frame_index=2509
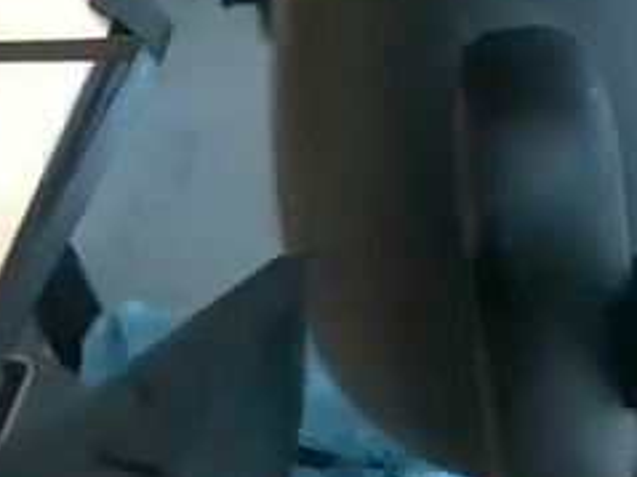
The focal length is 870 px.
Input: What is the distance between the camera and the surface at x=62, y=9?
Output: 46.0cm
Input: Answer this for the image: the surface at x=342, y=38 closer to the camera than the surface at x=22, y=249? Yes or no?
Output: yes
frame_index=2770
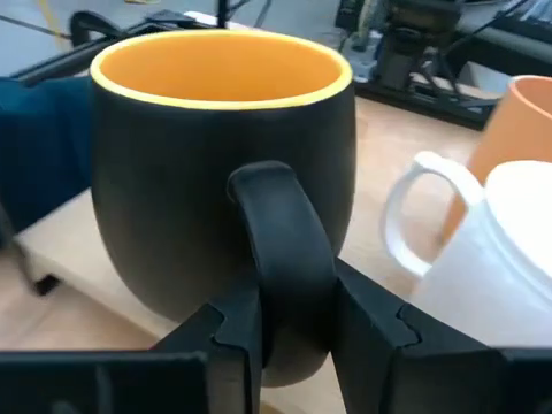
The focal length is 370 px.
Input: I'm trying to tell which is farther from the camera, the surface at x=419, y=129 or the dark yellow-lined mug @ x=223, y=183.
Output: the surface at x=419, y=129
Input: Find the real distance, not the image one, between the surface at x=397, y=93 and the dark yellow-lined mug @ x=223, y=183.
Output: 48.1cm
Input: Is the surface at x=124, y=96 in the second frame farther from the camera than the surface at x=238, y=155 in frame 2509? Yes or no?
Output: no
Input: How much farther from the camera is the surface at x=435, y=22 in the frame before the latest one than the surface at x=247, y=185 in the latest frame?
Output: 3.1cm
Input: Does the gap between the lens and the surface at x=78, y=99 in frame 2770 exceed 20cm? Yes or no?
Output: yes
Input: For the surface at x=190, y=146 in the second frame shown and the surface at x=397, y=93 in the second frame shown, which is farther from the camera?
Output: the surface at x=397, y=93 in the second frame shown
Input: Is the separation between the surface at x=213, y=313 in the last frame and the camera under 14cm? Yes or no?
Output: yes
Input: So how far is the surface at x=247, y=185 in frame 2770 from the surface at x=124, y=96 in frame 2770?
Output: 4.2cm
